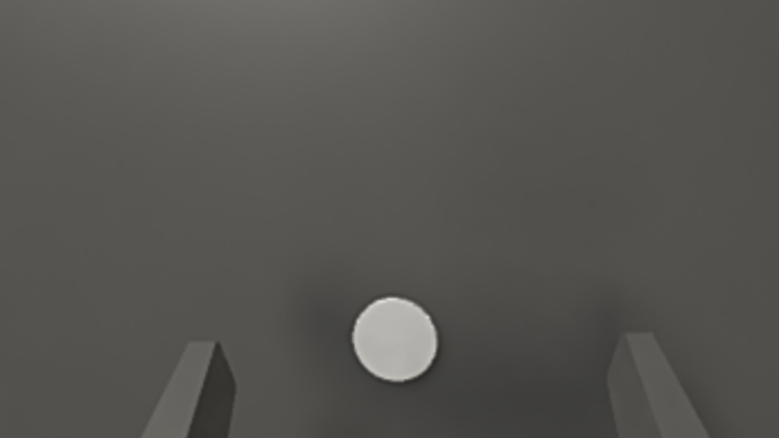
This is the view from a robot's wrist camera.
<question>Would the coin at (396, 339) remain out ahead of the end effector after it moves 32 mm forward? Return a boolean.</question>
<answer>false</answer>
